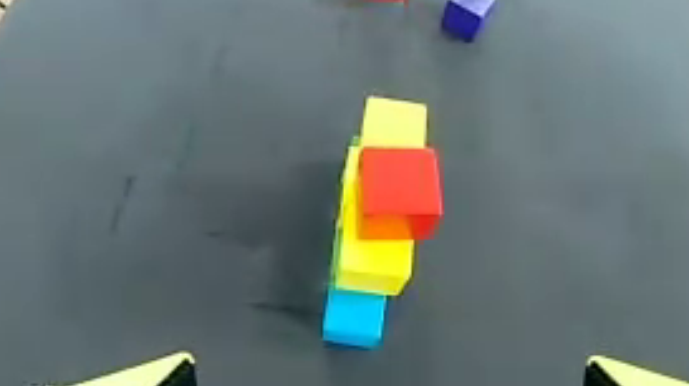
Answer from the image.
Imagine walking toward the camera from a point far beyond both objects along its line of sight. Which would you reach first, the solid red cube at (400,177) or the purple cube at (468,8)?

The purple cube

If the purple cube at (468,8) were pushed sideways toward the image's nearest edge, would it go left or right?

Right

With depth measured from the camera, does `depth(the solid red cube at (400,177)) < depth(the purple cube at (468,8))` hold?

Yes

